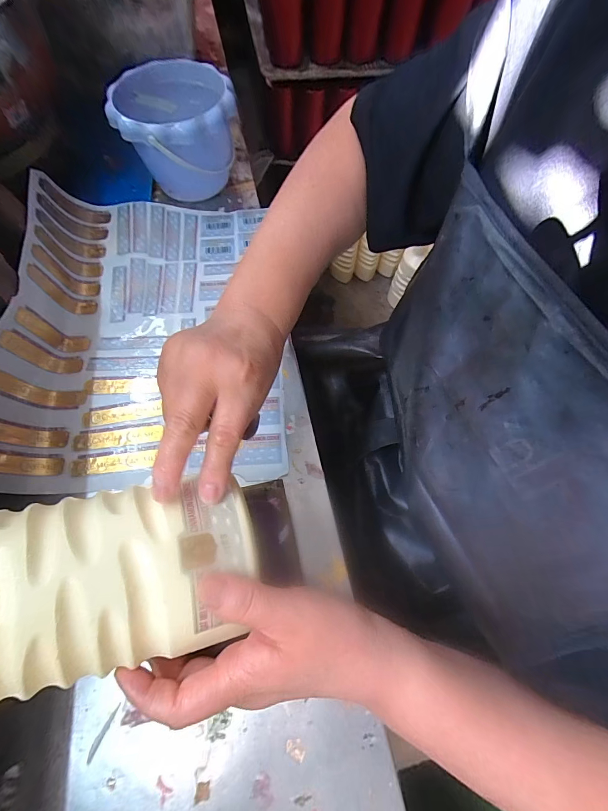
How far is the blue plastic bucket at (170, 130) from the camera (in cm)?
49.0
